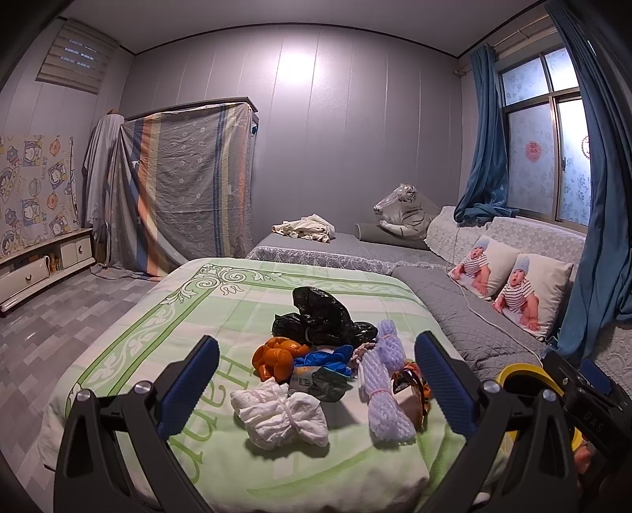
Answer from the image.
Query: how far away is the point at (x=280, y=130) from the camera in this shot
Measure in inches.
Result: 85.3
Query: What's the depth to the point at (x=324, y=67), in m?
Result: 1.943
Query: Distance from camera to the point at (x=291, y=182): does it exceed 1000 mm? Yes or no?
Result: yes
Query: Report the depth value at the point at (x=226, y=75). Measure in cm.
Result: 194.3
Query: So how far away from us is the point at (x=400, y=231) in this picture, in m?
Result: 2.166
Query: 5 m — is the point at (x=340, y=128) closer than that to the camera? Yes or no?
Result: yes
